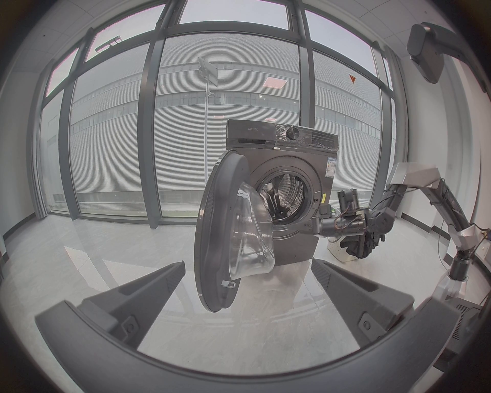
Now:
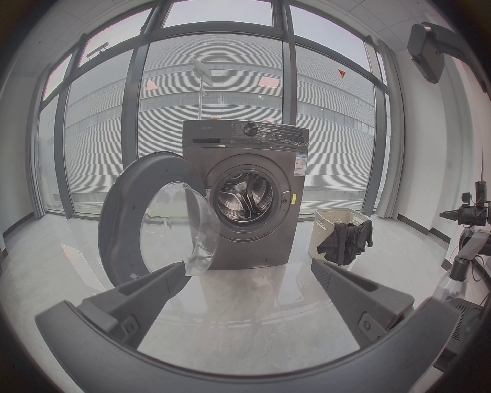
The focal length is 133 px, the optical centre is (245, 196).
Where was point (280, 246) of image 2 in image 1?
[308, 242]
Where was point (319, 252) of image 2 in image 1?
[342, 246]
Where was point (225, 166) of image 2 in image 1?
[268, 167]
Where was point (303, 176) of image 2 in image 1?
[332, 177]
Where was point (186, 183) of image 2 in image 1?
[247, 183]
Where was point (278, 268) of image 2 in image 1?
[304, 263]
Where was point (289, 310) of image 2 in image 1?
[321, 301]
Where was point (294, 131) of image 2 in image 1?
[326, 136]
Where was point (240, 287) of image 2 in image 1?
[273, 284]
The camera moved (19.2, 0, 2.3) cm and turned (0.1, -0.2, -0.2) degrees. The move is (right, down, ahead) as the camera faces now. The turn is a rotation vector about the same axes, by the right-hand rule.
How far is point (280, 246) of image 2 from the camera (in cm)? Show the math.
Same point in image 1: (308, 242)
Lens distortion: too large to triangulate
Depth ≈ 74.1 cm
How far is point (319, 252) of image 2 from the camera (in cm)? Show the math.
Same point in image 1: (342, 246)
Lens distortion: too large to triangulate
Depth ≈ 68.5 cm
